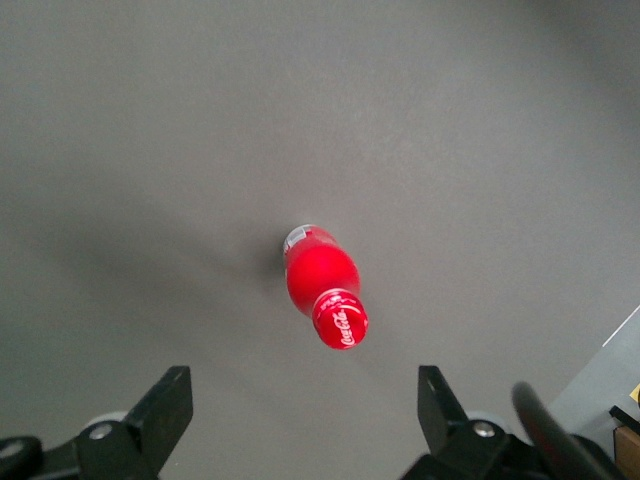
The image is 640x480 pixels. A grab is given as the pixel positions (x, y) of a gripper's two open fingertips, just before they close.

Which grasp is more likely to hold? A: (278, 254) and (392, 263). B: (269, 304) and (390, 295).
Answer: B

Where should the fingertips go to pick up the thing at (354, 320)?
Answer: [[294, 323], [370, 284]]

